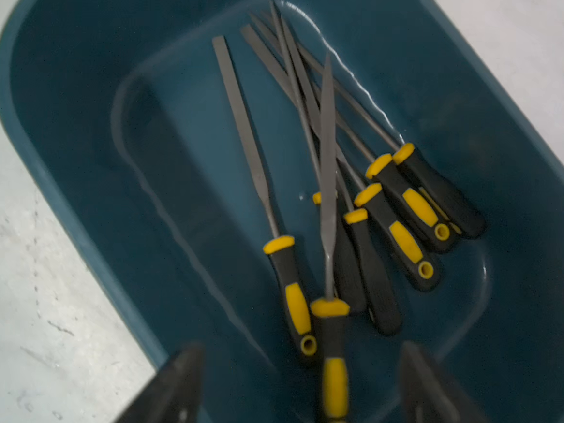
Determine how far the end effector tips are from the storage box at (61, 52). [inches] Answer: 6.0
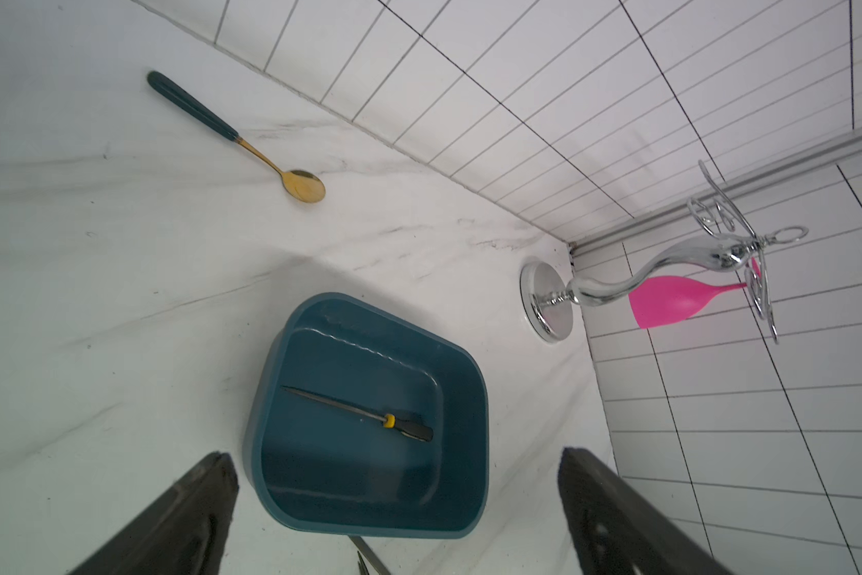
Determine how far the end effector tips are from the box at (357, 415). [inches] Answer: 10.8
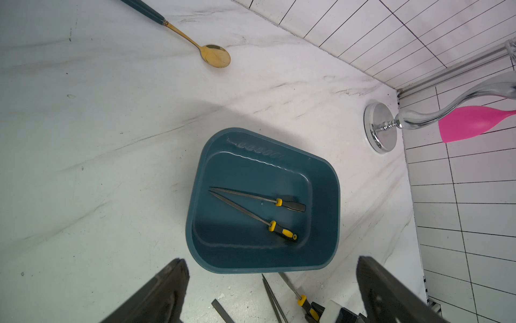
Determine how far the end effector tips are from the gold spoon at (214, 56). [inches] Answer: 12.3
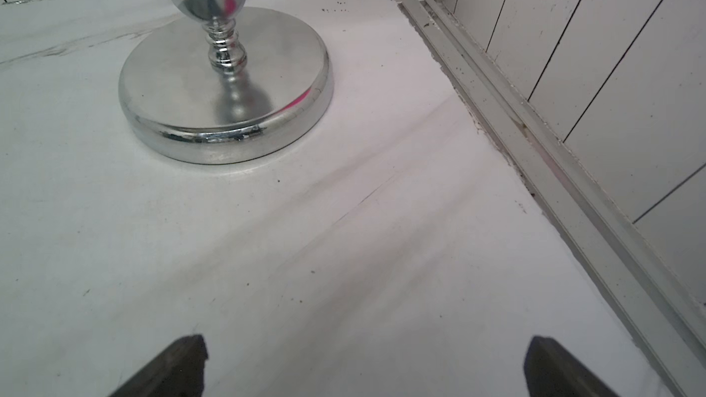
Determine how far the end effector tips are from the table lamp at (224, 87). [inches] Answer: 7.7
